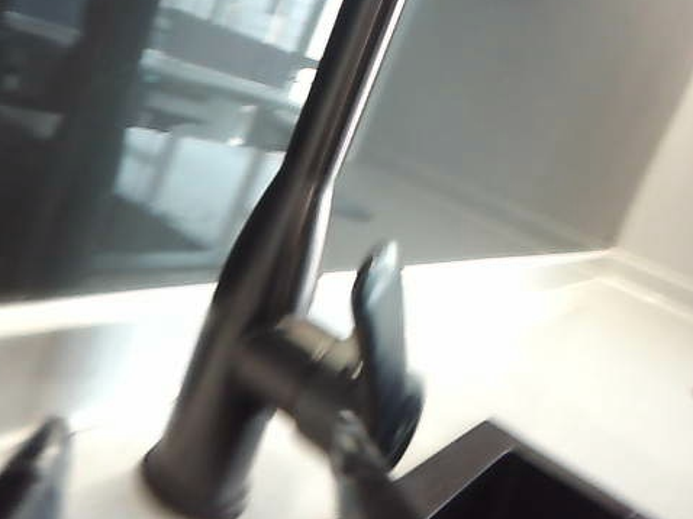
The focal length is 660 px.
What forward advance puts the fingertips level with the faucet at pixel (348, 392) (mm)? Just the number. 98
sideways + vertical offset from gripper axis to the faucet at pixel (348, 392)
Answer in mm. right by 37, then down by 95
